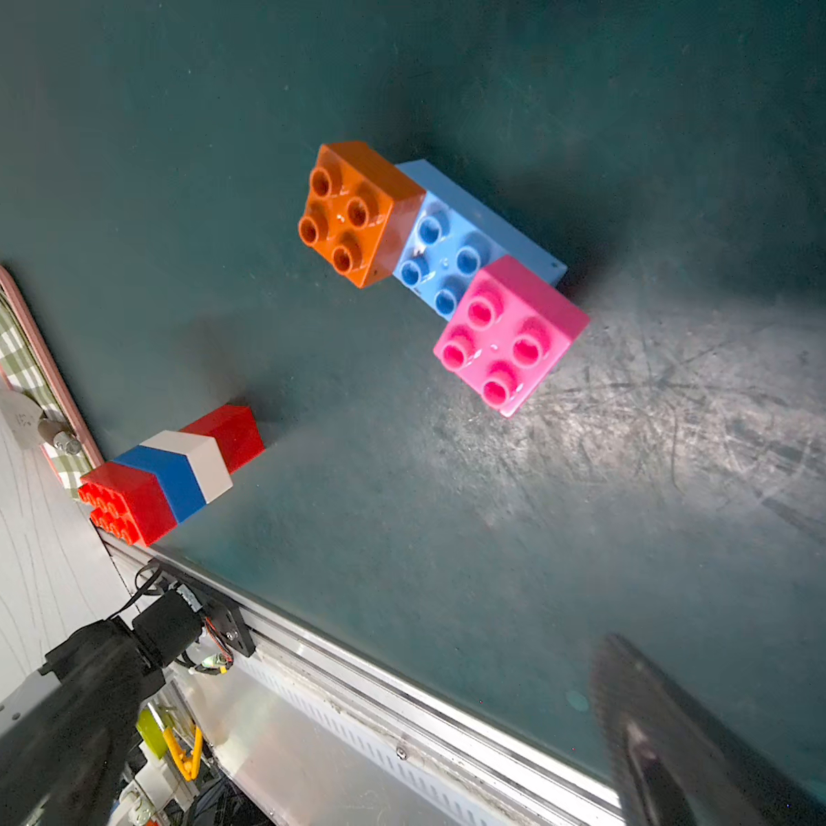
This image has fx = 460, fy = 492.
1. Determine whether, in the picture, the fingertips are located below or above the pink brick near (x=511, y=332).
below
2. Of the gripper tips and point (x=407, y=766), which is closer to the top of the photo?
the gripper tips
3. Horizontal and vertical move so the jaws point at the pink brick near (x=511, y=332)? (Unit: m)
0.045 meters right, 0.046 meters up
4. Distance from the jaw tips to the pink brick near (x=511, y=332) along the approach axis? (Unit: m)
0.067 meters
